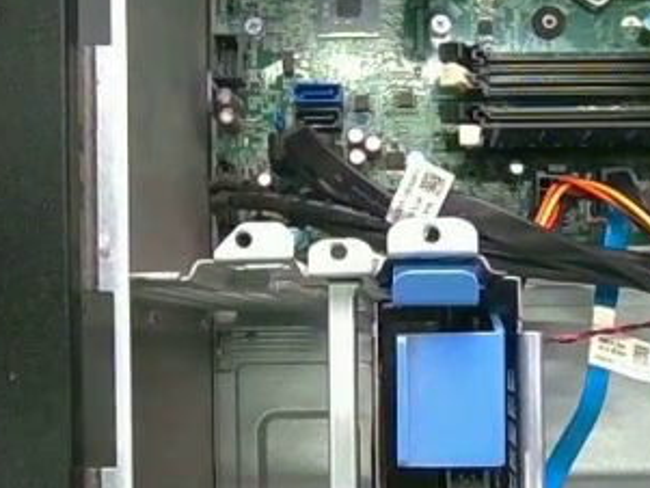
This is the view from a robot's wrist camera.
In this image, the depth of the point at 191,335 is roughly 29.1 centimeters.
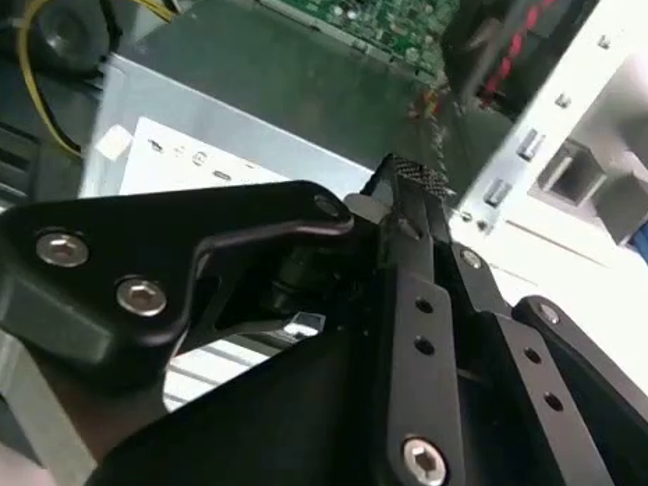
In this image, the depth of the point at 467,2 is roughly 24.7 centimeters.
